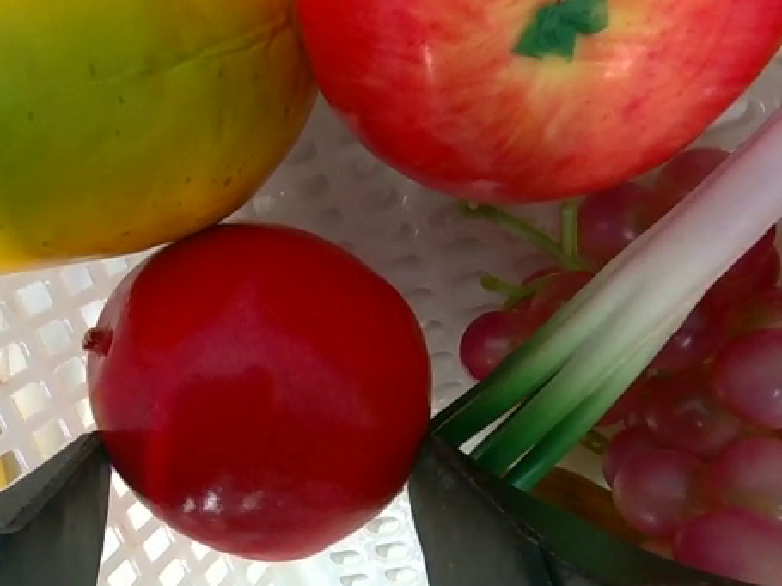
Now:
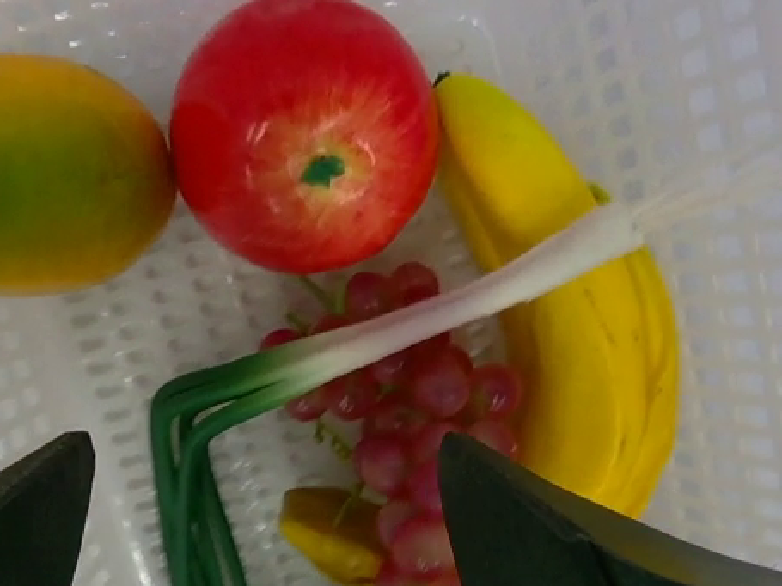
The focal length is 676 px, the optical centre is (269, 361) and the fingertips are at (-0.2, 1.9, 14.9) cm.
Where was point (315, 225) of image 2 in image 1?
[542, 135]
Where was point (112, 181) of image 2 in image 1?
[170, 67]
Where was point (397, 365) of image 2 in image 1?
[694, 333]
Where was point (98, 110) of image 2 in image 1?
out of view
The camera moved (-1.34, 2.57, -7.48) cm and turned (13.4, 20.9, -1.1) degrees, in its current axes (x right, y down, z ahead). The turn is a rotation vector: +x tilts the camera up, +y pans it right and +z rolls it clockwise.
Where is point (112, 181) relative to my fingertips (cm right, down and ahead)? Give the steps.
Same point in image 1: (170, 67)
Lens distortion: small
Without the rotation = (170, 67) rotated by (-13.4, -20.9, 1.1) degrees = (-86, 213)
Parallax in x = -86 - 112 = -198 px
Pixels from centre = -86 - 269 = -355 px
Depth = (focal length * move right - pixels from centre * move ahead) / parallax = (676 * (-1.34) - (-355) * (-7.48)) / (-198) = (-905.84 - 2655.4) / (-198) = -3561.24 / (-198) = 18.0 cm
Right of the camera = (x - centre x) * depth / focal length = (112 - 269) * 18.0 / 676 = -4.2 cm
Down from the camera = (y - centre y) * depth / focal length = (181 - 361) * 18.0 / 676 = -4.8 cm
Offset = (right, down, depth) - fingertips = (-4.2, -4.8, 18.0) - (-0.2, 1.9, 14.9) = (-4.0, -6.7, 3.1) cm
Between the fingers? no
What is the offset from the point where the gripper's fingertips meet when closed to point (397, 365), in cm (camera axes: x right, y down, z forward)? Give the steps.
Same point in image 1: (694, 333)
Lens distortion: small
Without the rotation = (694, 333) rotated by (-13.4, -20.9, 1.1) degrees = (406, 492)
Parallax in y = 492 - 365 = 127 px
Pixels from centre = 492 - 361 = 131 px
Depth = (focal length * move down - pixels from centre * move ahead) / parallax = (676 * 2.57 - 131 * (-7.48)) / 127 = (1737.32 - (-979.88)) / 127 = 2717.2 / 127 = 21.4 cm
Right of the camera = (x - centre x) * depth / focal length = (397 - 269) * 21.4 / 676 = 4.1 cm
Down from the camera = (y - centre y) * depth / focal length = (365 - 361) * 21.4 / 676 = 0.1 cm
Offset = (right, down, depth) - fingertips = (4.1, 0.1, 21.4) - (-0.2, 1.9, 14.9) = (4.3, -1.8, 6.5) cm
Between the fingers? no
